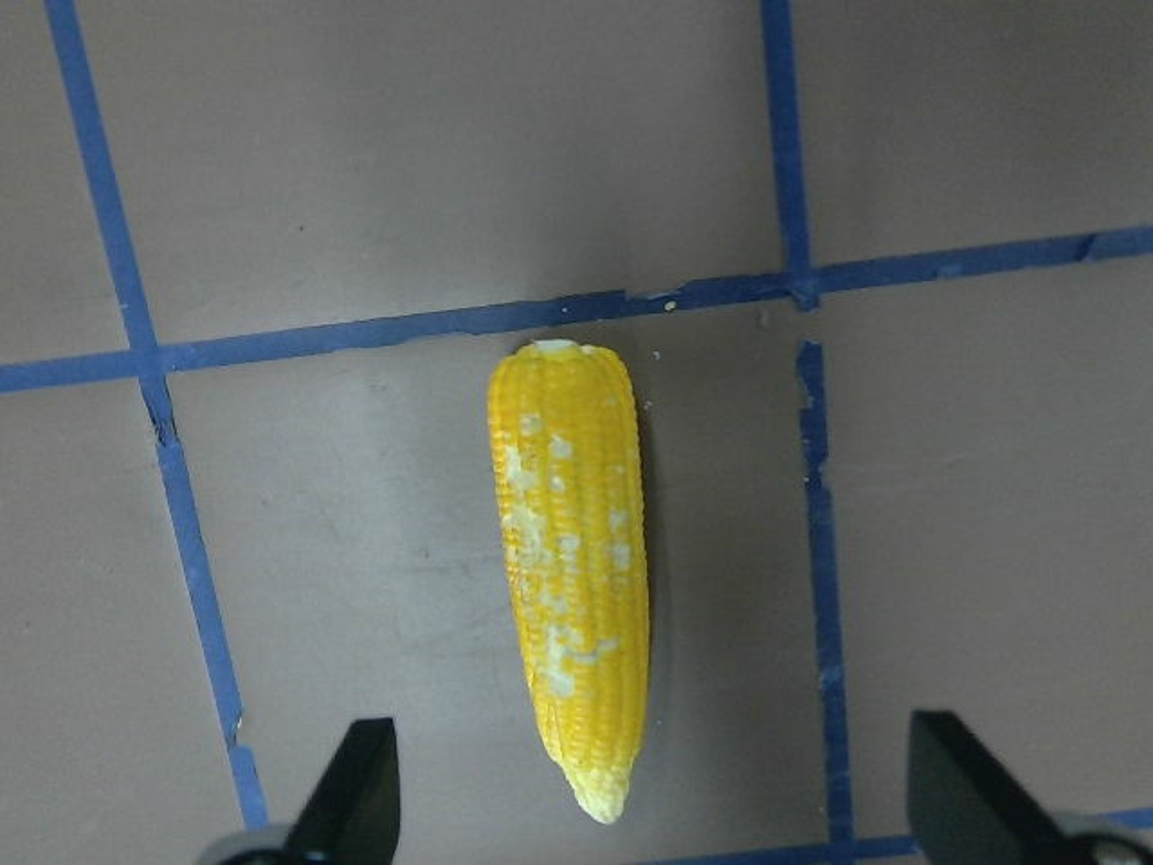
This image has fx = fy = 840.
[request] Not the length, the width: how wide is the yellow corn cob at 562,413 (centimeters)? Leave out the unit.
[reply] 4.7
